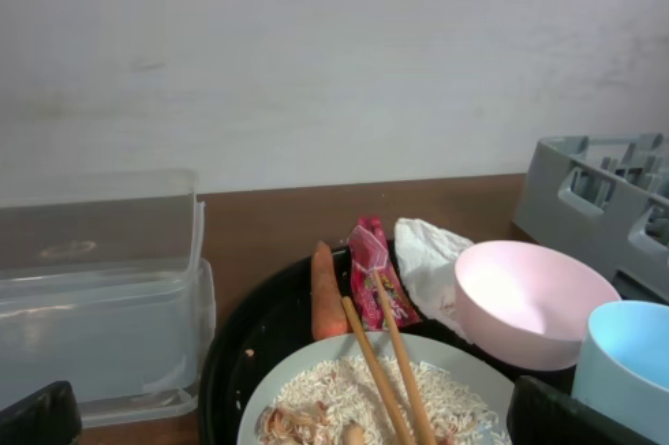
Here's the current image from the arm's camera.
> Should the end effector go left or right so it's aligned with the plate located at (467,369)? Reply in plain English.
To reach the plate located at (467,369), the hand has to go right.
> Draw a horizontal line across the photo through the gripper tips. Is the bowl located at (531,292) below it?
No.
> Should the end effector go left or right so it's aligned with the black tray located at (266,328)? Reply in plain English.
To reach the black tray located at (266,328), the hand has to go left.
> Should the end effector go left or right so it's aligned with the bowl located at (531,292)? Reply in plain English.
To reach the bowl located at (531,292), the hand has to go right.
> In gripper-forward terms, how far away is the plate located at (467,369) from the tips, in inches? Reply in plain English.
In the pointing direction, the distance still to close between the jaws and the plate located at (467,369) is 6.8 inches.
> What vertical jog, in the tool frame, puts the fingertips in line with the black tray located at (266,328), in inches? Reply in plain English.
In the end effector's frame, the vertical correction needed to align with the black tray located at (266,328) is 6.0 inches down.
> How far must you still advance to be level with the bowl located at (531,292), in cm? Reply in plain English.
Measured along the approach axis, the fingertips are short of the bowl located at (531,292) by 25.8 centimeters.
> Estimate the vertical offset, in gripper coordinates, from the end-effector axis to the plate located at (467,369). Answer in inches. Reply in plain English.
The up/down move of the end effector in its own frame that lines it up with the plate located at (467,369) is 5.7 inches down.
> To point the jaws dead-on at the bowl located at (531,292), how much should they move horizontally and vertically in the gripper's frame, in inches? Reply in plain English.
The sideways and vertical offset from the gripper's axis to the bowl located at (531,292) is 8.0 inches right and 5.2 inches down.
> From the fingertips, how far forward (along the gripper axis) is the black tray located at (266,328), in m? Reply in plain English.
Measured along the approach axis, the fingertips are short of the black tray located at (266,328) by 0.234 meters.
